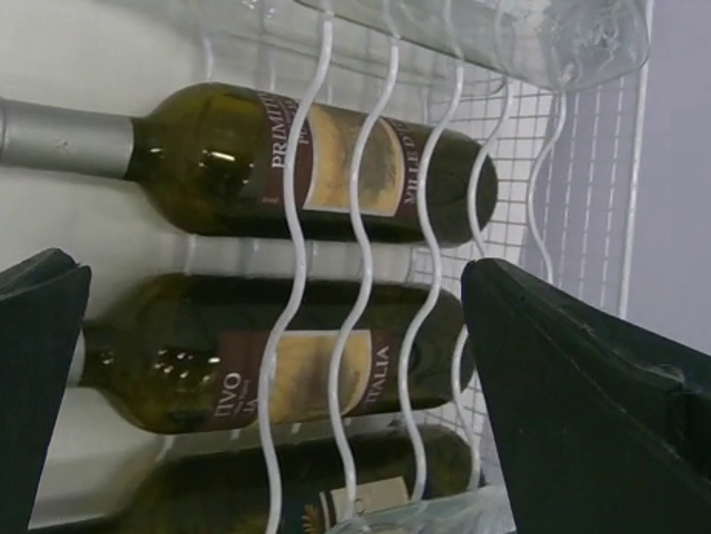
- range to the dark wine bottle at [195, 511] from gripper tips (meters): 0.209
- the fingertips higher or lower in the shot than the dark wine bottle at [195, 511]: higher
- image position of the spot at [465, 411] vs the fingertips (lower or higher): lower
